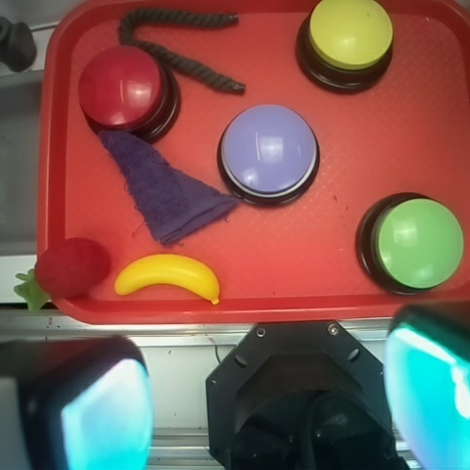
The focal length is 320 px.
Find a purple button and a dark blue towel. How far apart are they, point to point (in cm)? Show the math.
Purple button: at (267, 148), depth ≈ 25.0 cm
Dark blue towel: at (160, 191), depth ≈ 26.7 cm
Gap across the image ≈ 9.5 cm
Depth gap = 26.7 - 25.0 = 1.7 cm
Total distance = sqrt(gap across the image^2 + depth gap^2) = sqrt(9.5^2 + 1.7^2) = 9.7 cm
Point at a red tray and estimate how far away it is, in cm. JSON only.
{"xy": [436, 128], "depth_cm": 29.4}
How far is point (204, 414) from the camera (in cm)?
27.4
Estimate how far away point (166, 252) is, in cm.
27.8
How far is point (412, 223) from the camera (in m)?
0.25
